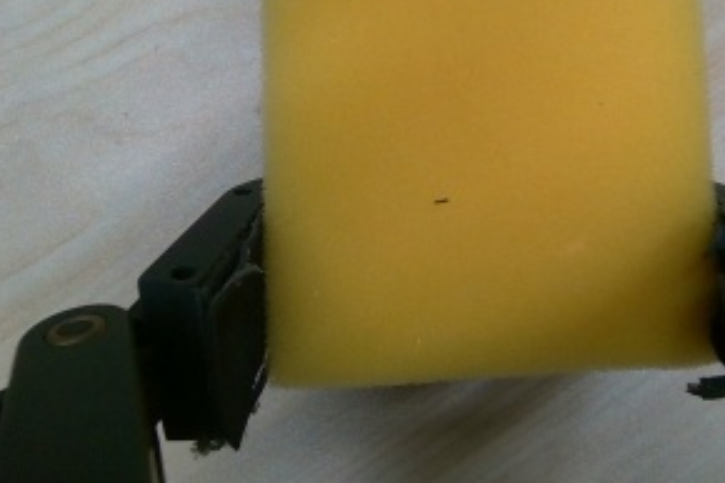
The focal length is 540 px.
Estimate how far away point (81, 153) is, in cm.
11.5
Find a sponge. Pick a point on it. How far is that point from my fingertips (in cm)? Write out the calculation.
Where the fingertips would meet: at (483, 219), depth ≈ 11.4 cm
Sponge: at (491, 188), depth ≈ 7.8 cm
Forward = object depth − fingertip depth = 7.8 − 11.4 = -3.6 cm
Right of the fingertips ≈ -0.2 cm
Down from the fingertips ≈ -0.7 cm
Straight-line distance = √(forward² + right² + down²) = √((-3.6)² + (-0.2)² + (-0.7)²) = 3.7 cm
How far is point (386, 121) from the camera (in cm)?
7.9
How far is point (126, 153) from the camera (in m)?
0.116
